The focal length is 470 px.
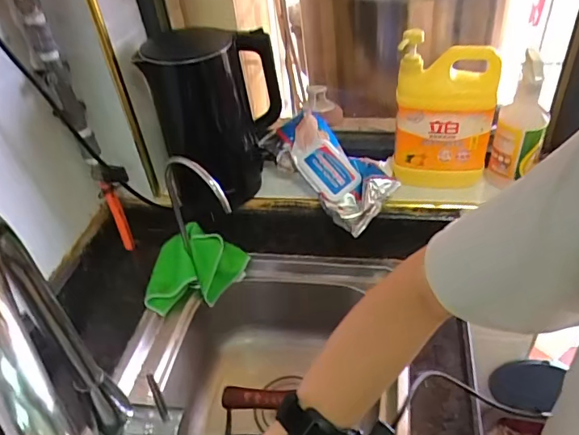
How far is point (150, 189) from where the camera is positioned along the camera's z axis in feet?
2.81

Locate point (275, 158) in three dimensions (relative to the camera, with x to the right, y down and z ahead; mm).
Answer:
(-23, -105, 845)

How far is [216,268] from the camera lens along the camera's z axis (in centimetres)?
78.1

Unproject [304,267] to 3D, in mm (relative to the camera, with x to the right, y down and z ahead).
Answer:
(26, 84, 794)

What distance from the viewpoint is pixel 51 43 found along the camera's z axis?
0.68 metres

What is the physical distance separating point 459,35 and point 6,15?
0.84 m

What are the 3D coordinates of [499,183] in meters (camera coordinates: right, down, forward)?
(0.355, -0.057, 0.782)

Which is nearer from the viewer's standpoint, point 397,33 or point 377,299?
point 377,299

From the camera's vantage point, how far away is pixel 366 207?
29.07 inches

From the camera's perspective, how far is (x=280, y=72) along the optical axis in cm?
246.3

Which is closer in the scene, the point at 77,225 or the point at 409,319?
the point at 409,319

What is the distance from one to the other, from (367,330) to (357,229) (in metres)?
0.37

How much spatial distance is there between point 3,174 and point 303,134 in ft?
1.44

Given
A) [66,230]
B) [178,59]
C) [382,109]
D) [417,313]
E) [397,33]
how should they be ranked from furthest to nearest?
[397,33] → [382,109] → [66,230] → [178,59] → [417,313]

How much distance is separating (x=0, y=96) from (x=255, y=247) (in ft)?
1.40

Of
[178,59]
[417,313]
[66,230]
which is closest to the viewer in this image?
[417,313]

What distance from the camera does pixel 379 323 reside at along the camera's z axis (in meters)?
0.37

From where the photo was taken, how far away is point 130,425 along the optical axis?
1.783 ft

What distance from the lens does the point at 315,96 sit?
1016 mm

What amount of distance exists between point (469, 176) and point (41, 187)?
2.218 ft

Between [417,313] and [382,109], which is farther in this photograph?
[382,109]

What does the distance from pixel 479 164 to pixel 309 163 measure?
28.3 cm

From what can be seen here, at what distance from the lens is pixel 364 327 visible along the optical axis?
14.77 inches
